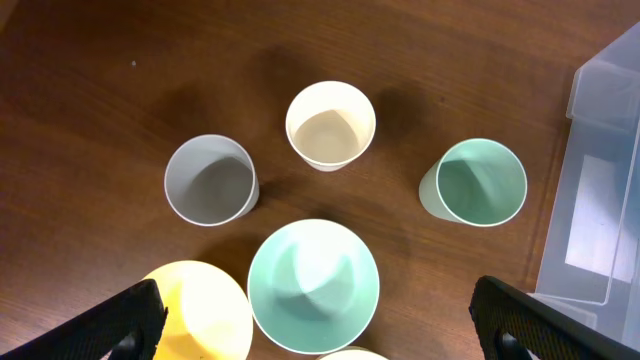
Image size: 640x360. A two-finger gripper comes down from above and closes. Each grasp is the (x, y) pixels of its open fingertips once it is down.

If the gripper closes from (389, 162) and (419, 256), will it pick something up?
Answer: No

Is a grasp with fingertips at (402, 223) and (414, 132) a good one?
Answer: No

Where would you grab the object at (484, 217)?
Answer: [[449, 142], [485, 233]]

